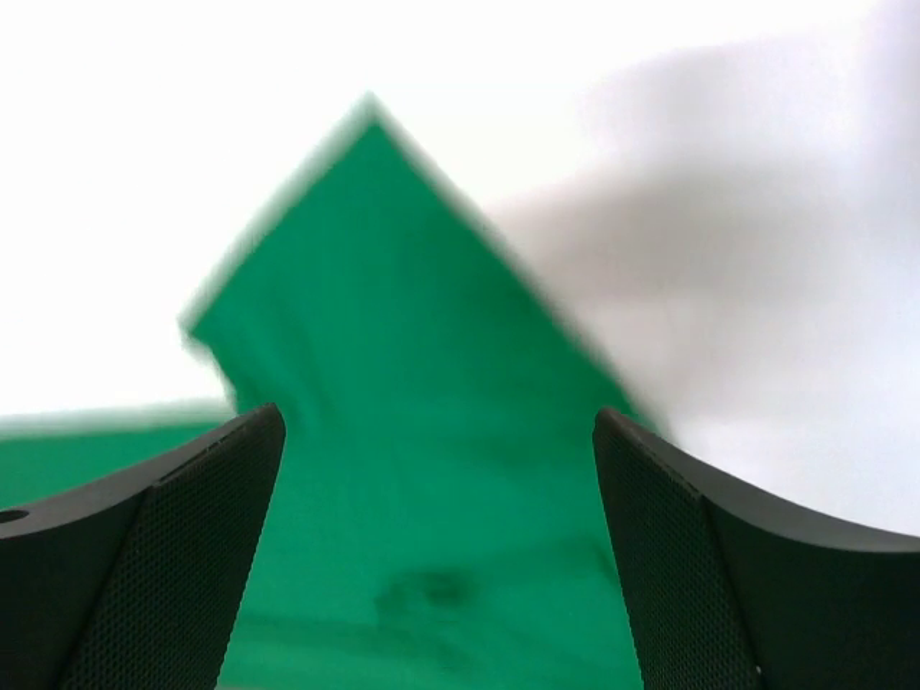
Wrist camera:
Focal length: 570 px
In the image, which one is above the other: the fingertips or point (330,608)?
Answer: the fingertips
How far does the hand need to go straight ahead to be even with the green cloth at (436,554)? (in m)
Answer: 0.035
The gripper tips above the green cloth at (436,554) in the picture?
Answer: yes
